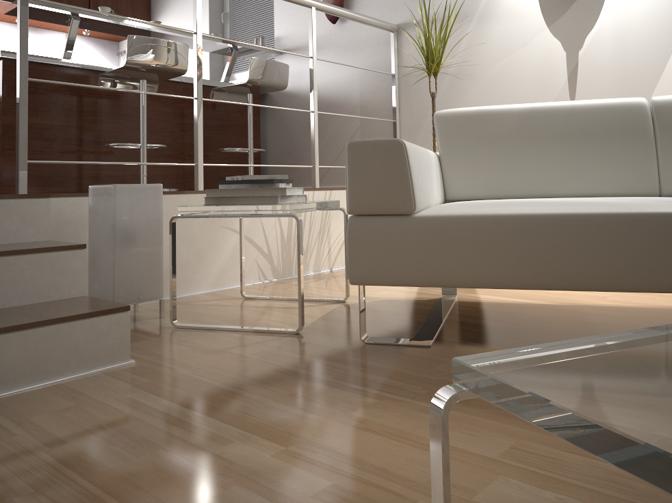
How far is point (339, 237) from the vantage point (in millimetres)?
3360

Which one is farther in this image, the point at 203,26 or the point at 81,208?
the point at 203,26

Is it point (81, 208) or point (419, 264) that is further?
point (81, 208)

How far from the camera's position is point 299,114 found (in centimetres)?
435

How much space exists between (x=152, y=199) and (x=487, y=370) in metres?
1.70

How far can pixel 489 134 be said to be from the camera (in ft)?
6.87

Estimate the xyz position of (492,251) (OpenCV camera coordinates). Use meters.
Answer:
(0.39, 0.00, 1.51)

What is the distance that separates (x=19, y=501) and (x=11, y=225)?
1141mm

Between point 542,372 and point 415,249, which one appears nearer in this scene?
point 542,372

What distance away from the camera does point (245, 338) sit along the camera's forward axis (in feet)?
6.16

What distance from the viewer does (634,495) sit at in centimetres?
92

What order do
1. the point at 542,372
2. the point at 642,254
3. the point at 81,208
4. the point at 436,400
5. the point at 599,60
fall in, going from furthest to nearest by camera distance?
the point at 599,60 → the point at 81,208 → the point at 642,254 → the point at 436,400 → the point at 542,372

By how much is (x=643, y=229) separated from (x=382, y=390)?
706 millimetres

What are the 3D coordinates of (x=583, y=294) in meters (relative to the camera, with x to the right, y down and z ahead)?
(0.99, 0.17, 2.45)

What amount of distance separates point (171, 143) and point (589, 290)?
3146 mm

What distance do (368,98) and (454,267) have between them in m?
2.59

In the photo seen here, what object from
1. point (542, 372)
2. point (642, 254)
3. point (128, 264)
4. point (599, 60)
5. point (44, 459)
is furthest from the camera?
point (599, 60)

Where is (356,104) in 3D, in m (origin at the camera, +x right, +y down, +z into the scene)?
(0.14, -1.00, 3.98)

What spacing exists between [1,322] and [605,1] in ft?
9.57

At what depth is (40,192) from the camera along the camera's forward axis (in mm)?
3374

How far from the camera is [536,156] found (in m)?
2.03

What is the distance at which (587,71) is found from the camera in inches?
116

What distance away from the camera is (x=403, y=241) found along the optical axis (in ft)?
5.16
